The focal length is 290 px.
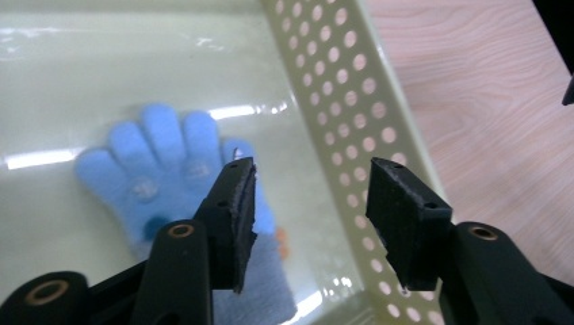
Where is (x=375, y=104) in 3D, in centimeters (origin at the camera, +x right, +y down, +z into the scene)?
(5.0, -3.3, 16.7)

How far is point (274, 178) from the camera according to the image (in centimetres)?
20.4

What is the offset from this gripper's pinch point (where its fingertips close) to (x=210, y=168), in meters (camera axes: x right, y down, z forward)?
(-0.053, -0.004, 0.052)

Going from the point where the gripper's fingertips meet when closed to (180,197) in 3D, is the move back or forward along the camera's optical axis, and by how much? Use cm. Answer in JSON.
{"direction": "forward", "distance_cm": 3.8}

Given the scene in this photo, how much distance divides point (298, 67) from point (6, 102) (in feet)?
0.560

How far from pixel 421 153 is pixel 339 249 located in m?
0.094

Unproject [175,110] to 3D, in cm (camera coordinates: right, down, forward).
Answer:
(-7.1, -3.3, 18.6)

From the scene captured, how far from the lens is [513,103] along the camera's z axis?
37.2cm

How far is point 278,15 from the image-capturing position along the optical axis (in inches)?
8.71

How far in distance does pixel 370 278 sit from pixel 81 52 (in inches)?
9.09

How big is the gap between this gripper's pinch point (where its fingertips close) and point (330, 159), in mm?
98

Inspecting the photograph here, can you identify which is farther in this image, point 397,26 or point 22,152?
point 397,26

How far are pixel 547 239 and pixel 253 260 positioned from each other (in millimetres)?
354

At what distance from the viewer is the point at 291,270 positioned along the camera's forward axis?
0.631 ft

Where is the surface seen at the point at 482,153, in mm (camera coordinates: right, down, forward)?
(212, -10, 316)

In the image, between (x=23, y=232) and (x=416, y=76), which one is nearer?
(x=23, y=232)

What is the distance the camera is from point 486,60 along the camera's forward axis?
372 mm

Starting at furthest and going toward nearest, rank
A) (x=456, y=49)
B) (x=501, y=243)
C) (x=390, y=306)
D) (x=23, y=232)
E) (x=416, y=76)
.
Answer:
(x=456, y=49)
(x=416, y=76)
(x=390, y=306)
(x=23, y=232)
(x=501, y=243)

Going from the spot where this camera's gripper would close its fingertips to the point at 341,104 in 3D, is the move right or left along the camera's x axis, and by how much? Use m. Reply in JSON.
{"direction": "right", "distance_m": 0.025}

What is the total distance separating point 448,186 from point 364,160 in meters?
0.144

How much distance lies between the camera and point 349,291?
0.674 feet

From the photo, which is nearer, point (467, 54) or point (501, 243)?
point (501, 243)

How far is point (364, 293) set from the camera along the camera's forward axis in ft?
0.681

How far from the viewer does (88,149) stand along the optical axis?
160 mm

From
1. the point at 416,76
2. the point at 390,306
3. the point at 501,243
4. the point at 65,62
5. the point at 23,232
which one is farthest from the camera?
the point at 416,76

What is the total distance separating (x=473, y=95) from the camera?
337 millimetres

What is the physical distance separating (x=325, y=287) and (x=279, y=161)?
0.091 metres
